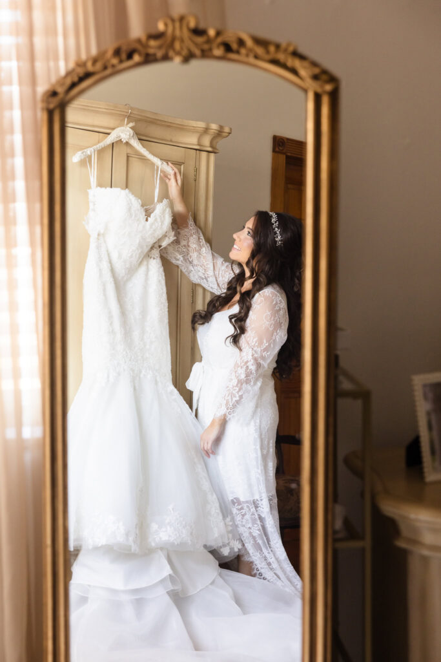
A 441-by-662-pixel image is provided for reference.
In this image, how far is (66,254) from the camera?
1.33 metres

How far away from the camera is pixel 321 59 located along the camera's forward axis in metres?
1.82

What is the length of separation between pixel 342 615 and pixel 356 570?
140 millimetres

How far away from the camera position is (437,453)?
1.62 metres

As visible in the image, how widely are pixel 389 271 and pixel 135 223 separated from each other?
0.95 meters

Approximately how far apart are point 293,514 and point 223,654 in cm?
37

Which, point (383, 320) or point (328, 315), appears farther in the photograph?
point (383, 320)

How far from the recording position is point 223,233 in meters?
1.37

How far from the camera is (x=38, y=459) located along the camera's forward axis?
1.55 meters

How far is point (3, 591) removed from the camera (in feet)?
4.97

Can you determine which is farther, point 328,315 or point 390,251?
point 390,251

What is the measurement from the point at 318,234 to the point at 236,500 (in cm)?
66

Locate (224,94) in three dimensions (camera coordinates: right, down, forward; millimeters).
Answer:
(9, -559, 1354)

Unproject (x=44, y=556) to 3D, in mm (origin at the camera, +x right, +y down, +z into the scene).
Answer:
(-414, 532, 1347)

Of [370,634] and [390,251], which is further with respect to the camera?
[390,251]

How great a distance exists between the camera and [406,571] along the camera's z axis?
60.3 inches

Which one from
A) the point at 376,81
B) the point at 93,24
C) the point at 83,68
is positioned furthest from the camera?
the point at 376,81

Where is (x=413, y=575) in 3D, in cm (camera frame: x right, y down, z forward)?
(50, 63, 149)

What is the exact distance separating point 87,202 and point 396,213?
1.08 m

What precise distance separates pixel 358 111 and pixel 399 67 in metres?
0.22

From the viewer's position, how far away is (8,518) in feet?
4.96

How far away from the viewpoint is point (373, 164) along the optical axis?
6.19 ft

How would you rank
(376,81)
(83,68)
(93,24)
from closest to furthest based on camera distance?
(83,68) → (93,24) → (376,81)
